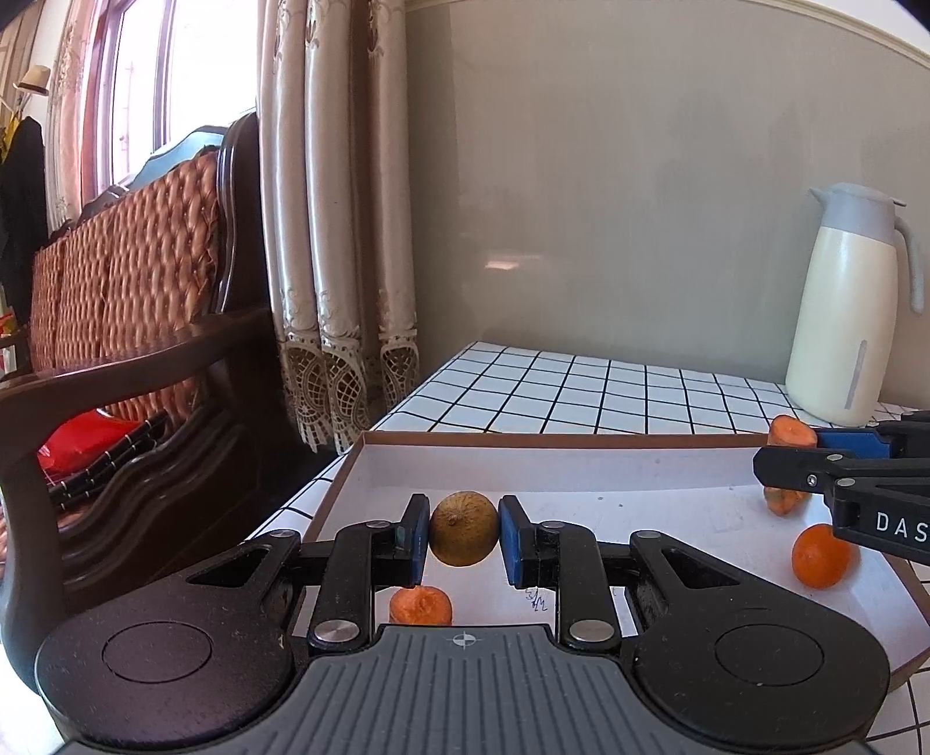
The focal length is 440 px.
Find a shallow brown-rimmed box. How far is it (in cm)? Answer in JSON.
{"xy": [395, 444], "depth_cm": 28.9}
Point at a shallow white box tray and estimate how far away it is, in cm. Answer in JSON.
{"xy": [692, 488], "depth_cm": 28.6}
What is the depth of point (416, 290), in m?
0.639
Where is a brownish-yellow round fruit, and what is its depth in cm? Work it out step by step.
Position in the image: (463, 522)
Opposite edges: (463, 491), (463, 565)
Size in the image = 565 - 491 = 74 px
Actual size ~ 2.4 cm
Depth = focal length * actual size / size in the image = 440 * 2.4 / 74 = 14.3 cm
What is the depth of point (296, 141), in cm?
45.2
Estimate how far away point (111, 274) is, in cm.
72.0
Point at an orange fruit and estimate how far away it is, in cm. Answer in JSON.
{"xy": [424, 606], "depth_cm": 17.8}
